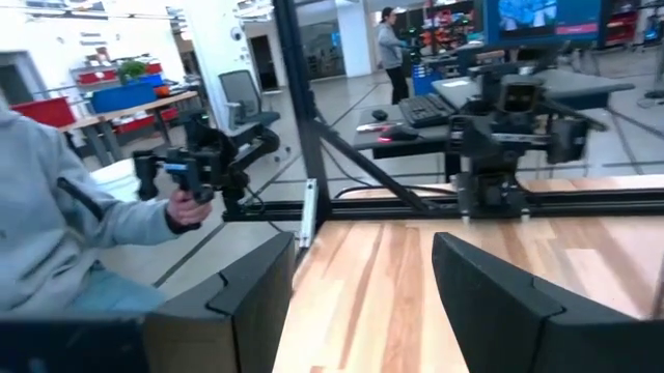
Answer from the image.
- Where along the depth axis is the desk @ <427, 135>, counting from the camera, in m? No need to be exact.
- 1.04 m
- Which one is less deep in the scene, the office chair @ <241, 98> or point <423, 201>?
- point <423, 201>
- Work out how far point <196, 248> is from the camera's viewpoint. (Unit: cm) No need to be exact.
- 244 cm
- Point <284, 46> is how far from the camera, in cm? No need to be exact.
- 65 cm
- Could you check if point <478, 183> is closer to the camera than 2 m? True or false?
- true
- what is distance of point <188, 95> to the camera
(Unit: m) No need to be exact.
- 3.85 m
